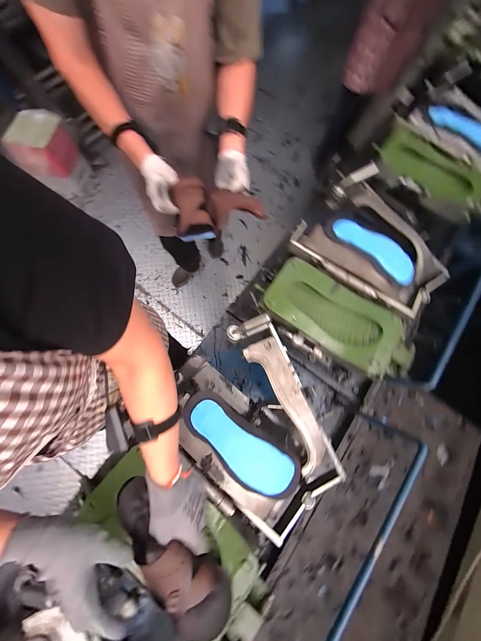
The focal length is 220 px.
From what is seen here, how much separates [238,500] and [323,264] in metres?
0.578

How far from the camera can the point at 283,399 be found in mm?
493

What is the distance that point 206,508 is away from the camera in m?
0.442

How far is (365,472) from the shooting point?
2.342 feet

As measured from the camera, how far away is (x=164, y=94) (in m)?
0.516

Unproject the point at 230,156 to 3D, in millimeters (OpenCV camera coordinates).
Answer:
(-26, -434, 581)

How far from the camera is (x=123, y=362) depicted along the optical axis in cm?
28.3

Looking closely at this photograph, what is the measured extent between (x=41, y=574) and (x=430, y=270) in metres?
0.986

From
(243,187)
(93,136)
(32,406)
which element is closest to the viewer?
(32,406)

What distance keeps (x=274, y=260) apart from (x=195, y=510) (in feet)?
2.244

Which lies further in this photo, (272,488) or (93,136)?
(93,136)

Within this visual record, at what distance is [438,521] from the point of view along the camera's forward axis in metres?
0.698

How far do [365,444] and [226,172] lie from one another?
3.130 ft

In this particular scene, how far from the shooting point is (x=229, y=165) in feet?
1.917

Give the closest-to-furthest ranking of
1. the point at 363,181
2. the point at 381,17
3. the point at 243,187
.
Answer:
the point at 243,187 → the point at 363,181 → the point at 381,17

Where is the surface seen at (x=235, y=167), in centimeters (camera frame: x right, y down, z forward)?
(-1.3, -40.1, 57.5)

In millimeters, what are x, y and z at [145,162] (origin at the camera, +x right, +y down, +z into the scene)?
(-236, -390, 542)

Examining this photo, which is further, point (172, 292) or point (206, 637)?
point (172, 292)

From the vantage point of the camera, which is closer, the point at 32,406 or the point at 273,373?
the point at 32,406

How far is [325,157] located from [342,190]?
1932mm

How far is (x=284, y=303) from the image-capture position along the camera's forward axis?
561 mm

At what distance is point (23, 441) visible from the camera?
19.4 cm

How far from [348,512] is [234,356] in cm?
58.3
